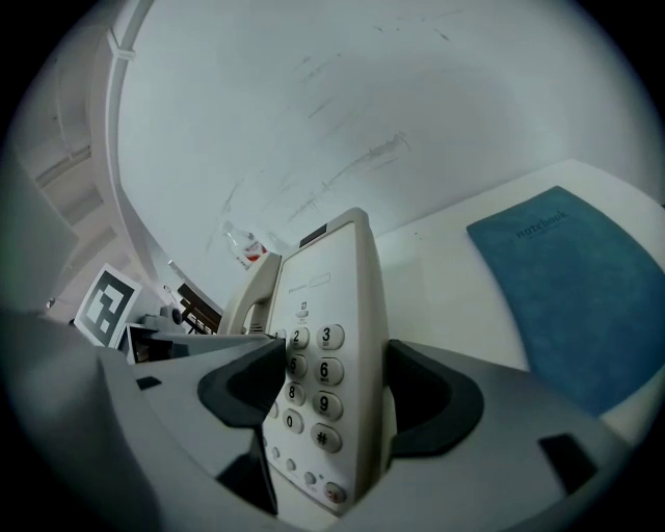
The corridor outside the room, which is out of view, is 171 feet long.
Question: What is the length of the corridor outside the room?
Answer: 171 feet

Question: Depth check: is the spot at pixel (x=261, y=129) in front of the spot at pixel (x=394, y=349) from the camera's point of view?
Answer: no

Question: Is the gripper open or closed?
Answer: The gripper is open, with its jaws apart on either side of the telephone.

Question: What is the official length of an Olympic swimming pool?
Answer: 50 metres

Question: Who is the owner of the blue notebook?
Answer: The photo does not show who owns the notebook, so I cannot tell.

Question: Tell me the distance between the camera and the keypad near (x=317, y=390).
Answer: Maybe 72 mm.

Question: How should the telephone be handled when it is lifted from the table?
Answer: It should be gripped firmly by the sides of its body, taking care not to press the buttons or dislodge the handset.

